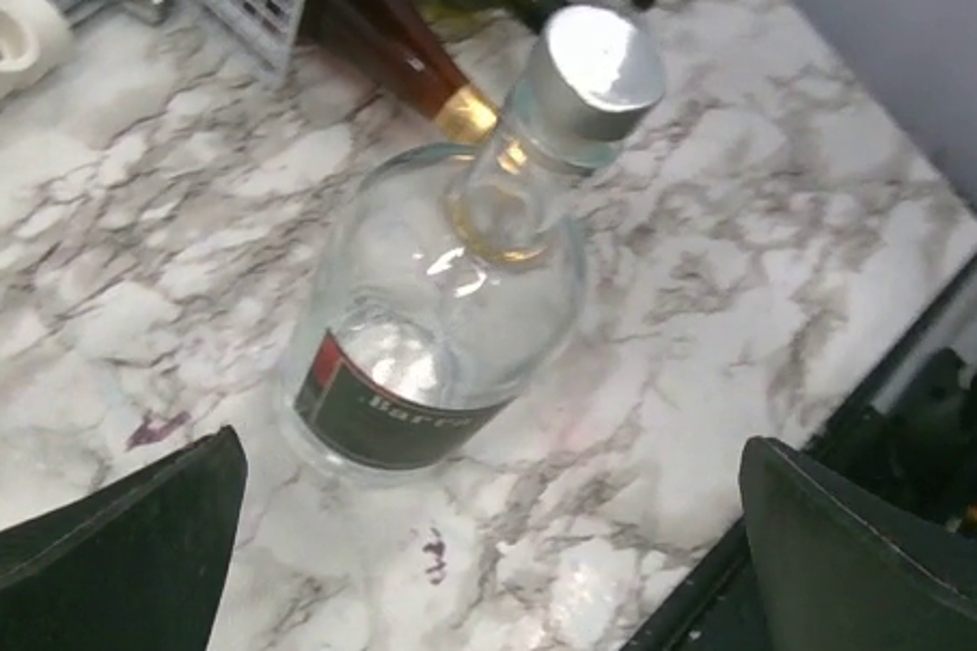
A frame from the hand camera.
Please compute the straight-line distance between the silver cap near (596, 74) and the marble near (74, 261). 0.280m.
